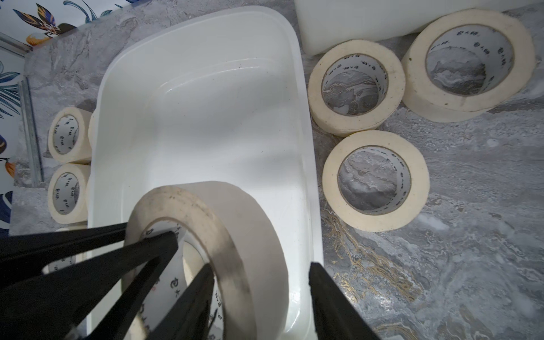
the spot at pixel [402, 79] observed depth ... 23.8 cm.
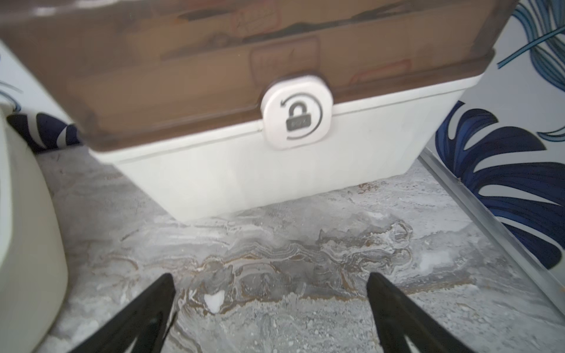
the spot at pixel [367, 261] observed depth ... 20.6 cm.
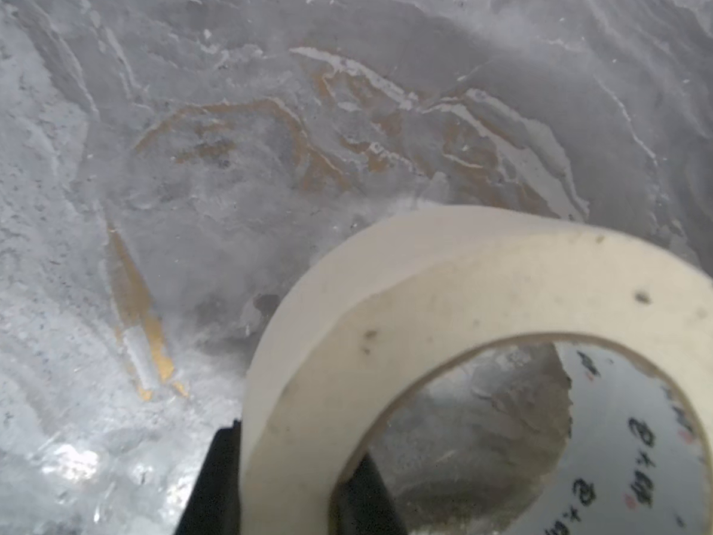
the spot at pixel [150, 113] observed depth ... 10.7 cm.
